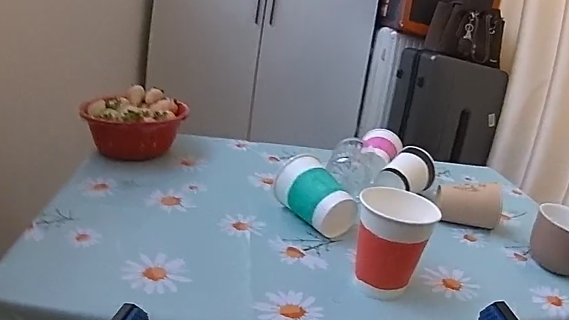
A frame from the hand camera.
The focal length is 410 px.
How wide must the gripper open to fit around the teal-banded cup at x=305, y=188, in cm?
6.2
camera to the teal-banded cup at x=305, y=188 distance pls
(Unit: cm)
48.3
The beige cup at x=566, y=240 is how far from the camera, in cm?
44.4
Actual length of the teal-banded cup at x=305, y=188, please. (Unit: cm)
11.1
